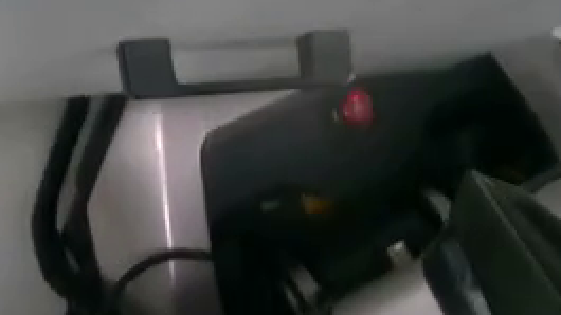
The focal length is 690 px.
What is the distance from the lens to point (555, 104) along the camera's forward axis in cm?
68.9

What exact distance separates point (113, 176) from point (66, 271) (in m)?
0.086

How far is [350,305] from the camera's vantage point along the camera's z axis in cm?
29.0

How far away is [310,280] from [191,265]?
144mm

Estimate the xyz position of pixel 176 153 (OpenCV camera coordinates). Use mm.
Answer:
(-76, -3, 497)

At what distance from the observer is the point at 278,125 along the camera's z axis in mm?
536

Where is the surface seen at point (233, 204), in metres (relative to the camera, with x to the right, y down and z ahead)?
(-0.037, 0.036, 0.527)

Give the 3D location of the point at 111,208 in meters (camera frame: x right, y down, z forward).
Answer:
(-0.124, 0.037, 0.492)

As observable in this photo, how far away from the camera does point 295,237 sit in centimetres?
58.7

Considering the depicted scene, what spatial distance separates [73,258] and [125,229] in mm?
62

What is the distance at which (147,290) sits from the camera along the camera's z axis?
0.480m

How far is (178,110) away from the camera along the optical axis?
49.9cm

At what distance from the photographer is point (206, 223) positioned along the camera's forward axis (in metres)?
0.508

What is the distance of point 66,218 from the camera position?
1.733ft

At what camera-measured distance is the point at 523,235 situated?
0.369 ft
